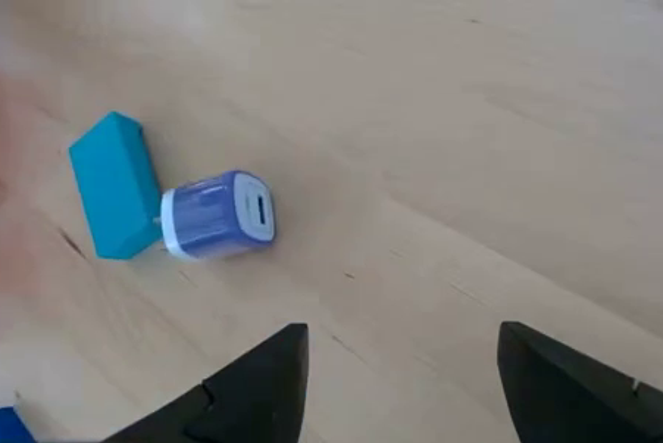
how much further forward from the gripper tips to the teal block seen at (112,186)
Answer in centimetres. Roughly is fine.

13 cm.

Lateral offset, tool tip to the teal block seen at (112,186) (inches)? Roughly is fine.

5 in left.

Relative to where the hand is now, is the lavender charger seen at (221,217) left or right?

Left.

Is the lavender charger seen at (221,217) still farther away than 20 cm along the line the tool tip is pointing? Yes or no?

No.

